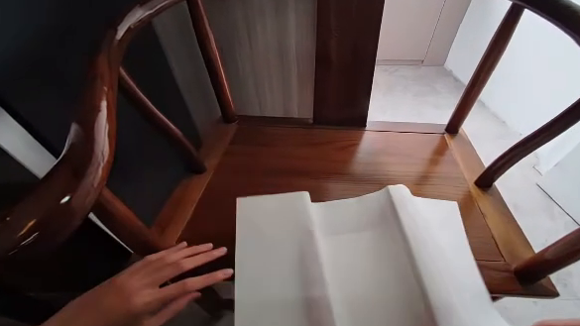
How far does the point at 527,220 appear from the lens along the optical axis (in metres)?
1.15

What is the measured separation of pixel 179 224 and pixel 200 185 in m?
0.10

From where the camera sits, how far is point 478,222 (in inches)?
19.40

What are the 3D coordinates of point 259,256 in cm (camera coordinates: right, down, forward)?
(-3.7, 15.7, 41.7)

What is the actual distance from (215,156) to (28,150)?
0.29m

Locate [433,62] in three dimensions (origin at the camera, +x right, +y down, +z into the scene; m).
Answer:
(0.998, -0.933, 2.045)

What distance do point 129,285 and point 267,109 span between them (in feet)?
1.96

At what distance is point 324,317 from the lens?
1.182 feet

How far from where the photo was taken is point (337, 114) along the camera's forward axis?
688 mm

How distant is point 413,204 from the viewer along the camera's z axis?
0.48 meters

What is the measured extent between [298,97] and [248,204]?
446 mm

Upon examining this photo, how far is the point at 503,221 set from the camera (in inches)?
19.36

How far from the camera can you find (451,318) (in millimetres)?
284

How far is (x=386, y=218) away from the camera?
0.48 m

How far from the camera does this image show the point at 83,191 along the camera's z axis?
29.5 cm

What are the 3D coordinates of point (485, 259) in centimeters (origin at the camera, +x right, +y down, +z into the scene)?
(27.7, 18.1, 43.9)
